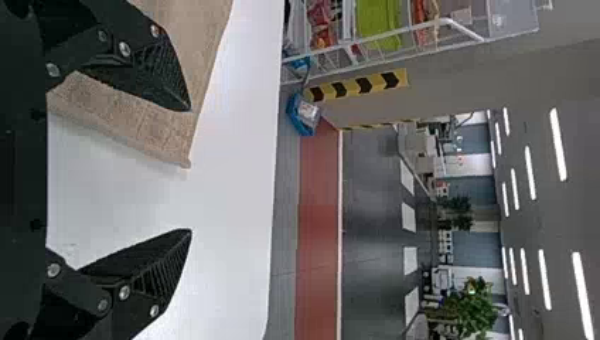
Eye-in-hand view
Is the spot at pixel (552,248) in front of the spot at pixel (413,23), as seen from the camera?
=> no
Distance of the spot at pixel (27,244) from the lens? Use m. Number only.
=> 0.09
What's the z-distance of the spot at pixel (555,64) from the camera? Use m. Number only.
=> 1.88
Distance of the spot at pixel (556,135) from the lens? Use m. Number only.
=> 5.25
